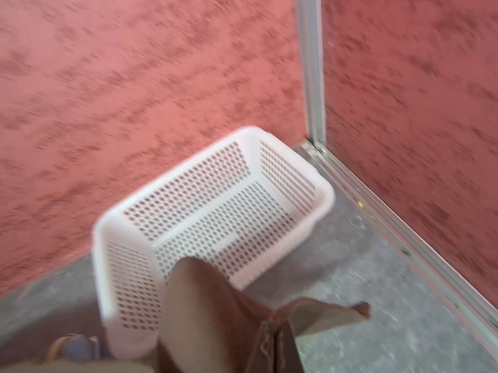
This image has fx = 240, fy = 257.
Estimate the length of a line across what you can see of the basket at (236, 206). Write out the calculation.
Physical size ≈ 35.7 cm
Opposite edges: (98, 301), (305, 160)
Apparent size = sqrt((305 - 98)^2 + (301 - 160)^2) = 250 px
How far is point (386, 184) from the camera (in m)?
0.464
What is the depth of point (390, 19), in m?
0.300
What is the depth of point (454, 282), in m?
0.380
